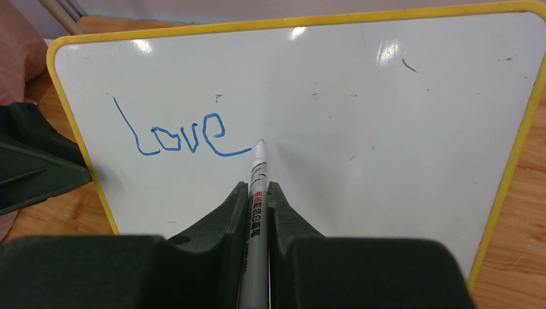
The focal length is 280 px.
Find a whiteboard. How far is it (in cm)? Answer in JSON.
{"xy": [382, 103], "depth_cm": 19.1}
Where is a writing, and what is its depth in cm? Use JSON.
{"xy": [169, 140], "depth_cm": 22.9}
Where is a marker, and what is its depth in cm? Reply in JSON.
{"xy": [253, 297], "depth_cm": 8.1}
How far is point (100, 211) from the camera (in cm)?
41.9
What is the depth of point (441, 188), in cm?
20.9
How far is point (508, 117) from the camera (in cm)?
18.2
